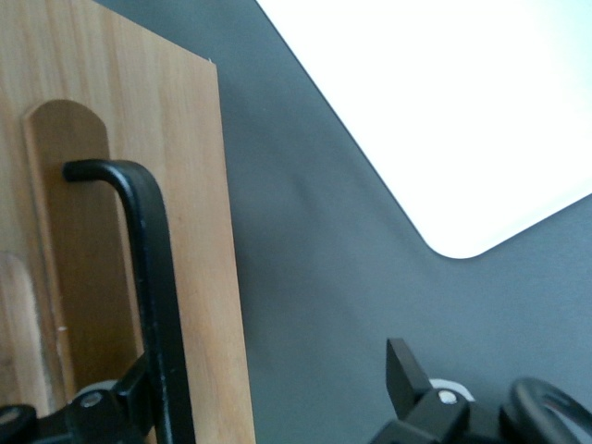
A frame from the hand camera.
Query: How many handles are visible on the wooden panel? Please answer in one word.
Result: One
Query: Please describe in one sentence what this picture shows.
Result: The picture shows a wooden panel with a black handle at the left, a bright white shape with a rounded corner at the upper right against a grey background, and dark gripper parts along the bottom edge.
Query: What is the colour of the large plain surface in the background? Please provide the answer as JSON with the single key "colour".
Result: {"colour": "grey"}
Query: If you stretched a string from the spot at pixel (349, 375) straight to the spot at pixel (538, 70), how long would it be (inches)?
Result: 13.7
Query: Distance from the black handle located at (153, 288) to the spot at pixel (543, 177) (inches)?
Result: 12.6
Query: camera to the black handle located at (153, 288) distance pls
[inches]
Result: 4.4
